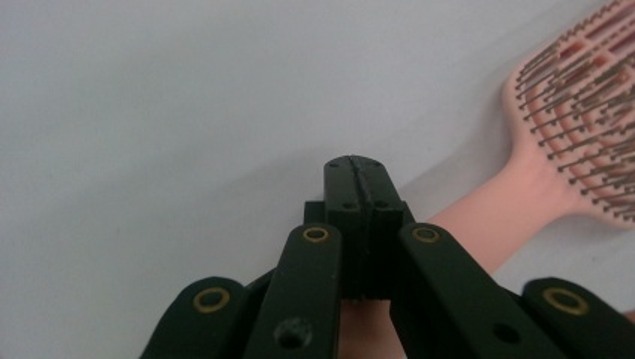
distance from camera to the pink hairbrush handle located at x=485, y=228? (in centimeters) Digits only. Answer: 12.0
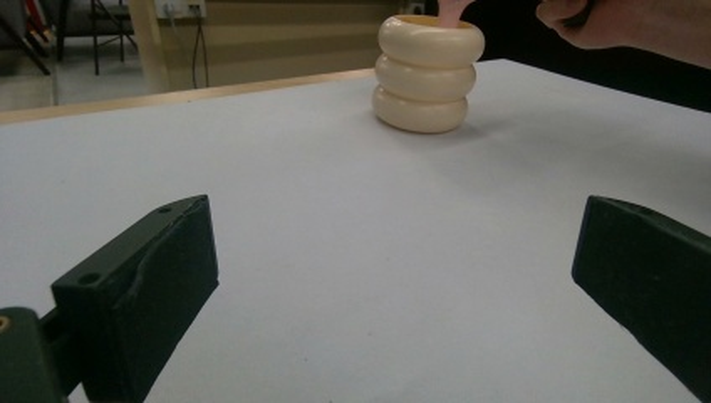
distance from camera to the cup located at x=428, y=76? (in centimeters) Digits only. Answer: 33.4
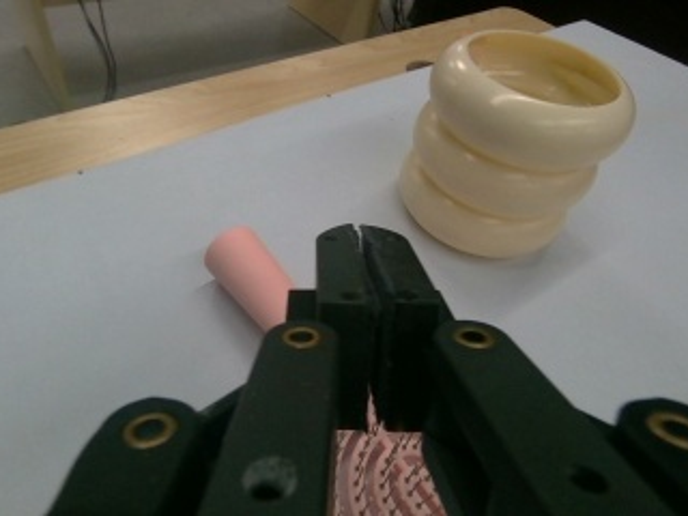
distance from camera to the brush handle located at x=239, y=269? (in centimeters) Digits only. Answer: 21.7
